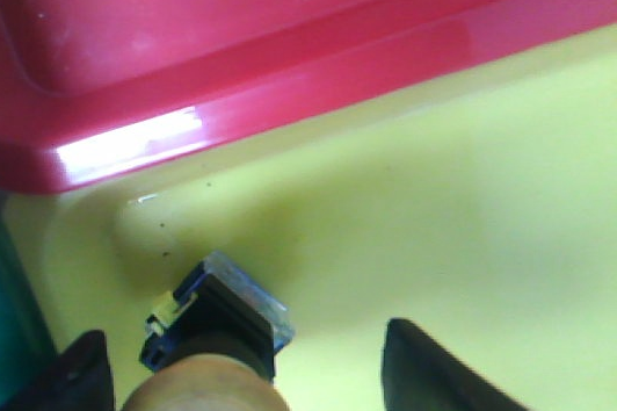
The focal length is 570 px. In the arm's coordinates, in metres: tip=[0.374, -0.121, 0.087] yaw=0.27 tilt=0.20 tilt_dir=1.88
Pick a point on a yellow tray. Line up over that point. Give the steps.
Yellow tray: at (448, 203)
Going straight down, the gripper lands at: (257, 370)
Error right in the image ≈ 0.062 m
Error up in the image ≈ 0.022 m
Image right, in the arm's axes = (cos(yaw), sin(yaw)) = (cos(0.27), sin(0.27)) = (0.964, 0.267)
Image up, in the arm's axes = (-sin(yaw), cos(yaw)) = (-0.267, 0.964)
Move = error right × image right + error up × image up = 0.062 × (0.964, 0.267) + 0.022 × (-0.267, 0.964) = (0.054, 0.038) m
New position = tip + move = (0.374, -0.121) + (0.054, 0.038) = (0.428, -0.083) m
Distance to move = √(0.054² + 0.038²) = 0.066 m
Lined up to begin with (within 0.02 m)? 0.066 ≥ 0.02, so no
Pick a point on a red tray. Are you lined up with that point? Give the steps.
Red tray: at (98, 64)
Going straight down, the gripper lands at: (257, 370)
Error right in the image ≈ -0.046 m
Error up in the image ≈ 0.069 m
Image right, in the arm's axes = (cos(yaw), sin(yaw)) = (cos(0.27), sin(0.27)) = (0.964, 0.267)
Image up, in the arm's axes = (-sin(yaw), cos(yaw)) = (-0.267, 0.964)
Move = error right × image right + error up × image up = -0.046 × (0.964, 0.267) + 0.069 × (-0.267, 0.964) = (-0.063, 0.054) m
New position = tip + move = (0.374, -0.121) + (-0.063, 0.054) = (0.311, -0.067) m
Distance to move = √((-0.063)² + 0.054²) = 0.083 m
Lined up (within 0.02 m)? 0.083 ≥ 0.02, so no
